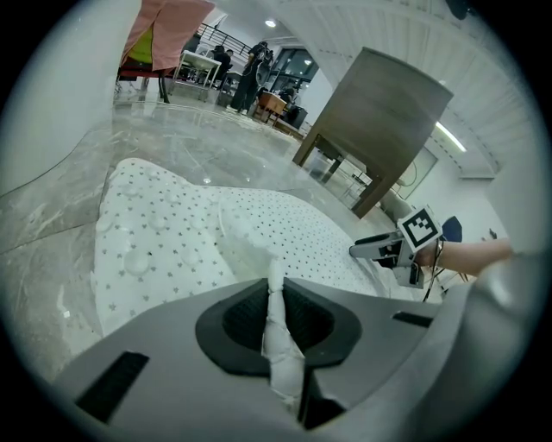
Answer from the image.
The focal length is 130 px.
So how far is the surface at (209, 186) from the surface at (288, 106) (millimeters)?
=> ~5899 mm
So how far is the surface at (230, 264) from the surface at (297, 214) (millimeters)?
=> ~186 mm
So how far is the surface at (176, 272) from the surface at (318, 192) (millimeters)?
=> ~500 mm
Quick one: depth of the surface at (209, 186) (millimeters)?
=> ~211 mm
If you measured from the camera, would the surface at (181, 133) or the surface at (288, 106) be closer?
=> the surface at (181, 133)
